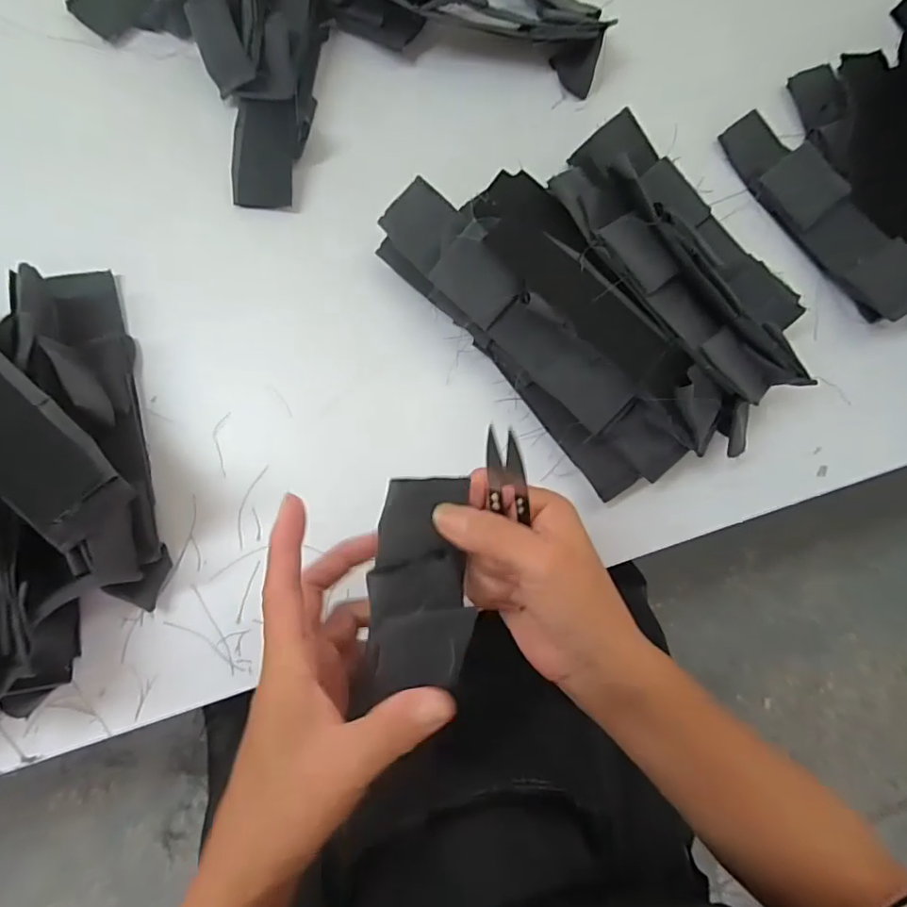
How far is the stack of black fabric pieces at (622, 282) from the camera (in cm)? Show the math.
Opposite edges: (494, 179), (744, 451)
True size ≈ 25.8 cm
Apparent size = √((744 − 494)² + (451 − 179)²) = 369 px
Focal length ≈ 550 px
Depth = focal length × true size / apparent size = 550 × 25.8 / 369 = 38.5 cm
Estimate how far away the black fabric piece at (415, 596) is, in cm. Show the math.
Opposite edges: (393, 479), (363, 715)
True size ≈ 10.7 cm
Apparent size = √((393 − 363)² + (715 − 479)²) = 238 px
Depth = focal length × true size / apparent size = 550 × 10.7 / 238 = 24.7 cm
